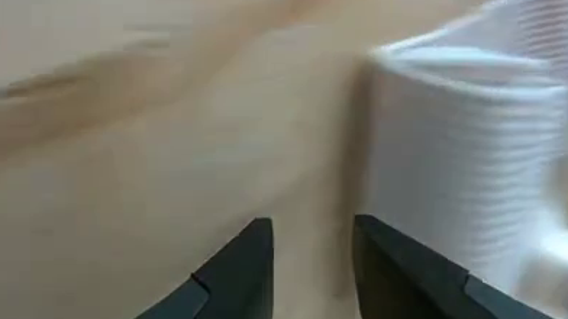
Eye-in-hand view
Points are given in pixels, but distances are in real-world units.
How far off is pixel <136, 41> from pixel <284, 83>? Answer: 3.7 cm.
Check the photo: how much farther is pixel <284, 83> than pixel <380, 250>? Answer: 2.0 cm.
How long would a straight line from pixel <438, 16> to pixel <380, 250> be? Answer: 9.4 cm.
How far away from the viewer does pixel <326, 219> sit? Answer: 12.9 cm.
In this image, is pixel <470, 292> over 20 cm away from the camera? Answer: No.
